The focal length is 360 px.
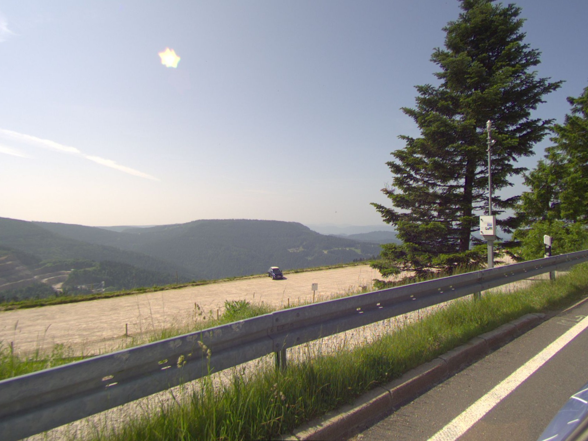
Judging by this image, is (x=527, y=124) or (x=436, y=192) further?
(x=436, y=192)

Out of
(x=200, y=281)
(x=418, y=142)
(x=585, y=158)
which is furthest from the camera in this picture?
(x=200, y=281)

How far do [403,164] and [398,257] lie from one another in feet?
12.5

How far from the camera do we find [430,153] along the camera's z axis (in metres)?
15.1

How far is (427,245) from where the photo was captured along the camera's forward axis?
16.6 meters

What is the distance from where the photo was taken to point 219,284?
50.1 meters

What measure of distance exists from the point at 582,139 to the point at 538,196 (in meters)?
9.34

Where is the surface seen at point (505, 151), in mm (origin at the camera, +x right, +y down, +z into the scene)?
(8040, -2529, 13947)

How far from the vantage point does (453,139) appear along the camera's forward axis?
1416 cm

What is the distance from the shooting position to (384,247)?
15.9 meters

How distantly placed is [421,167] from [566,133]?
19.2 metres

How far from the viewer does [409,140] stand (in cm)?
1659

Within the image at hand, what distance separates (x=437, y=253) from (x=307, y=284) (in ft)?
119

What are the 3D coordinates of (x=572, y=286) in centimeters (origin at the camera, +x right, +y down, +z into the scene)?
(604, 139, 801)

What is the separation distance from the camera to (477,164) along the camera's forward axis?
16297 millimetres

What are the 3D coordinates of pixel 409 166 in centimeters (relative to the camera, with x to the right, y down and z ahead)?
(543, -246, 1722)

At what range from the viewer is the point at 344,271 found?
60033mm

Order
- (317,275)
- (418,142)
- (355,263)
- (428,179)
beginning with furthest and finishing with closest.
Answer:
(355,263), (317,275), (428,179), (418,142)

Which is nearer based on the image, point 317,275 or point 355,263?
point 317,275

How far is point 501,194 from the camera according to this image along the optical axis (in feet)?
53.9

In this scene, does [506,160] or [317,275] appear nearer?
[506,160]

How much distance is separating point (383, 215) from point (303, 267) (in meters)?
45.1

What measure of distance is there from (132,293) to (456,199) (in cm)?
4070
